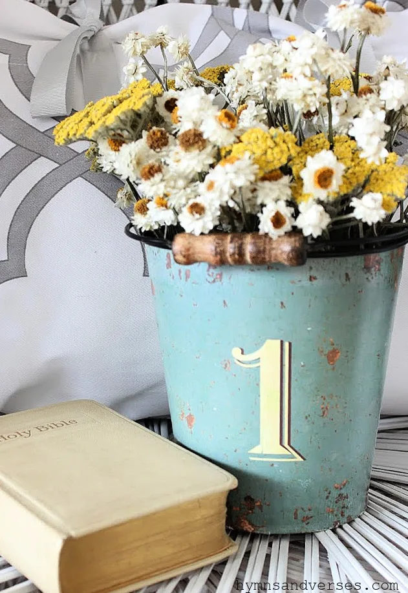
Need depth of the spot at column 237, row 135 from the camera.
64.0 cm
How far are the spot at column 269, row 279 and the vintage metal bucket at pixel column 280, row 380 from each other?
6.8 cm
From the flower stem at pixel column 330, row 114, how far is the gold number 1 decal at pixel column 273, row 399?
18.7 cm
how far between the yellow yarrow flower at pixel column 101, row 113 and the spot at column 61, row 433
23.0 cm
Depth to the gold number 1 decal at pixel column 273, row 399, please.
68.6 cm
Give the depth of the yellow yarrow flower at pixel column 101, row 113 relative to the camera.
66.3 cm
